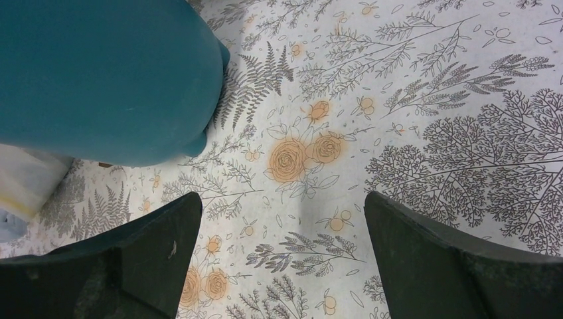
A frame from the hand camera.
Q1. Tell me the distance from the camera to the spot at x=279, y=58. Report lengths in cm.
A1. around 31.5 centimeters

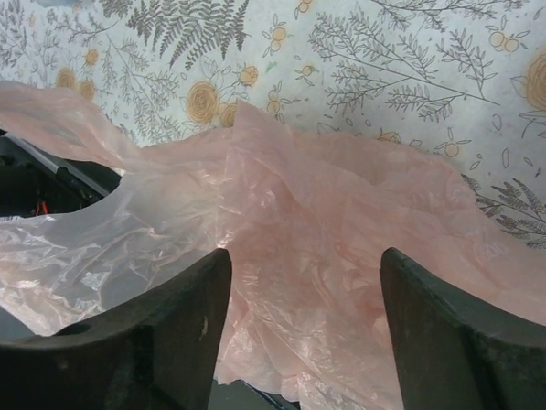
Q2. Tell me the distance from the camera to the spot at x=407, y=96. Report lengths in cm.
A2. around 28.0 centimeters

